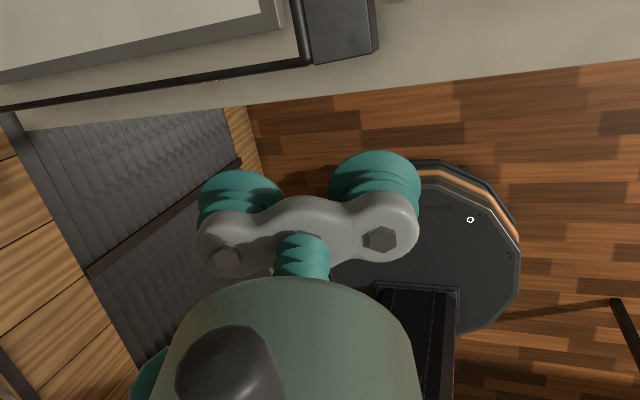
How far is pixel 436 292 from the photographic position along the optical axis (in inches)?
42.17

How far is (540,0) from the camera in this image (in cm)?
31.1

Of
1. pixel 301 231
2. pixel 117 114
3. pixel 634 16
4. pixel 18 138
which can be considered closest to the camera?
pixel 301 231

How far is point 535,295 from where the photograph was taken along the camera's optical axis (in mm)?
1279

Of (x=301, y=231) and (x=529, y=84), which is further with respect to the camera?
(x=529, y=84)

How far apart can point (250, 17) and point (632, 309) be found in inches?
57.72

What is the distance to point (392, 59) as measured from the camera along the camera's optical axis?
1.217 feet

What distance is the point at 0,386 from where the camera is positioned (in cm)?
62.2

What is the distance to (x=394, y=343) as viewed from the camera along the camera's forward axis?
2.59 inches

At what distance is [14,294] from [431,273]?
3.139 feet

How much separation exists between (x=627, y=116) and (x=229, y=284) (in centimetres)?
122.6

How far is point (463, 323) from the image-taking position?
111.9 cm

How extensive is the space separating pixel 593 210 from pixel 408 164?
1237mm

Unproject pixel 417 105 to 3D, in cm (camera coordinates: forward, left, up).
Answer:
(111.3, -29.3, 28.4)

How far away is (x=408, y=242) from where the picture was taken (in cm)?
11.1

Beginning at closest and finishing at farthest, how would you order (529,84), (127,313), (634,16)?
1. (634,16)
2. (127,313)
3. (529,84)

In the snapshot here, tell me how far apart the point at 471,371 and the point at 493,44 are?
1.55 metres

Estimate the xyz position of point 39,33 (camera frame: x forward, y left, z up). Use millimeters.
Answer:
(396, 301, 178)

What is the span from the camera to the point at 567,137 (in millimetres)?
1020

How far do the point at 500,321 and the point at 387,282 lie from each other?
56.2 centimetres

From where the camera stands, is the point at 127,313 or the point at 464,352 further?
the point at 464,352

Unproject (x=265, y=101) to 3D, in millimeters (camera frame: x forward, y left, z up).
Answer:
(439, 65, 117)
